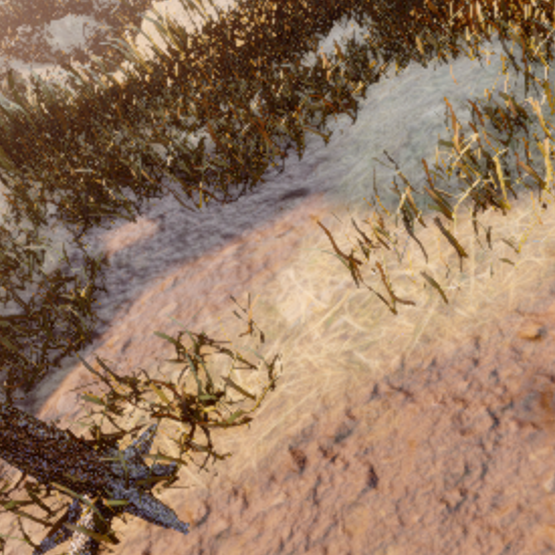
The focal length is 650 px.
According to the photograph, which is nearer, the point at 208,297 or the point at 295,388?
the point at 295,388

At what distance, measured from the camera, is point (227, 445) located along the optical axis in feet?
12.3

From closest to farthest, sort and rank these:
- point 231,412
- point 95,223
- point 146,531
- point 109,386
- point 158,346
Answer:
1. point 146,531
2. point 231,412
3. point 109,386
4. point 158,346
5. point 95,223

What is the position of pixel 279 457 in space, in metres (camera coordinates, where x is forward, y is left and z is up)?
(3.44, -0.01, -0.97)

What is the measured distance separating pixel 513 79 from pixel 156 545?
13.8 ft

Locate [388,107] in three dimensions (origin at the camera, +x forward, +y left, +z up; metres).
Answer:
(5.90, -1.01, 1.47)

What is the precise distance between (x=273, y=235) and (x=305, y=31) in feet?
21.9

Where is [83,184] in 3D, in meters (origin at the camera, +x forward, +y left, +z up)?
(7.77, 2.00, 0.93)

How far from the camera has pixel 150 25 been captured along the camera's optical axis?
773 inches

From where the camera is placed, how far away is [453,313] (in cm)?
352

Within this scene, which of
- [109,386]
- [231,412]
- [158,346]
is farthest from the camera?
[158,346]

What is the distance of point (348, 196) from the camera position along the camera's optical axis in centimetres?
510

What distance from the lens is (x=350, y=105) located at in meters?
6.33

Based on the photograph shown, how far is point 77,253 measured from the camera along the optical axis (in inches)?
272

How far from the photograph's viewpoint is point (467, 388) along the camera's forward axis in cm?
307

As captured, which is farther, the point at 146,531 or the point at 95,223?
the point at 95,223

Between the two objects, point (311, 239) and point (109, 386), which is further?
point (311, 239)

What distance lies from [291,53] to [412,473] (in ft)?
31.7

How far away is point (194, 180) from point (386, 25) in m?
3.67

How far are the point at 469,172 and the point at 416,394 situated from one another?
1757mm

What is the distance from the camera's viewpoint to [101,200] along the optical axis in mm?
7191

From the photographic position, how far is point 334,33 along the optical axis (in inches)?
416

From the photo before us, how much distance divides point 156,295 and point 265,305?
4.10 feet
